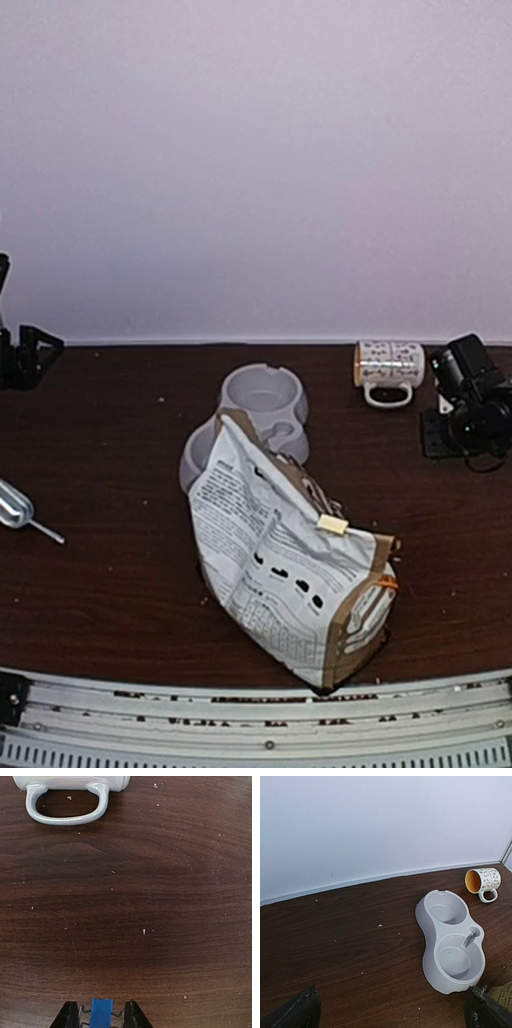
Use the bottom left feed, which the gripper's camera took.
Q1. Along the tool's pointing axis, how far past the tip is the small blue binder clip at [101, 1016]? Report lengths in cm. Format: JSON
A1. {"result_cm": 0.8}

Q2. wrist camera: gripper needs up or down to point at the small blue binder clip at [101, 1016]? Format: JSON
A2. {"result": "down"}

